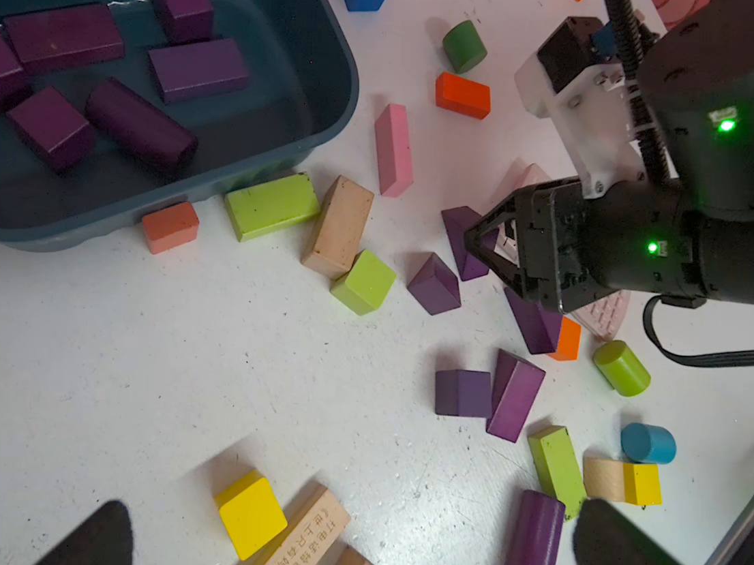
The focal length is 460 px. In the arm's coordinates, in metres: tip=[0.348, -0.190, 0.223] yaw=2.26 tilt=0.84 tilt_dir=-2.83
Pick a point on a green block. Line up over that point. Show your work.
Green block: at (275, 204)
Going straight down, the gripper lands at: (221, 456)
Error right in the image: about 0.020 m
Error up in the image: about 0.150 m
Image right, in the arm's axes = (cos(yaw), sin(yaw)) = (cos(2.26), sin(2.26)) = (-0.636, 0.772)
Image up, in the arm's axes = (-sin(yaw), cos(yaw)) = (-0.772, -0.636)
Move = error right * image right + error up * image up = 0.020 * (-0.636, 0.772) + 0.150 * (-0.772, -0.636) = (-0.129, -0.080) m
New position = tip + move = (0.348, -0.190) + (-0.129, -0.080) = (0.219, -0.270) m
Distance to move = sqrt((-0.129)^2 + (-0.080)^2) = 0.152 m
Lined up before moving (within 0.02 m)? 0.152 >= 0.02, so no
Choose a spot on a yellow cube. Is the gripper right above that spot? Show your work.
Yellow cube: at (248, 505)
Going straight down, the gripper lands at: (221, 456)
Error right in the image: about 0.012 m
Error up in the image: about -0.022 m
Image right, in the arm's axes = (cos(yaw), sin(yaw)) = (cos(2.26), sin(2.26)) = (-0.636, 0.772)
Image up, in the arm's axes = (-sin(yaw), cos(yaw)) = (-0.772, -0.636)
Move = error right * image right + error up * image up = 0.012 * (-0.636, 0.772) + (-0.022) * (-0.772, -0.636) = (0.009, 0.023) m
New position = tip + move = (0.348, -0.190) + (0.009, 0.023) = (0.357, -0.167) m
Distance to move = sqrt(0.009^2 + 0.023^2) = 0.025 m
Lined up (within 0.02 m)? 0.025 >= 0.02, so no
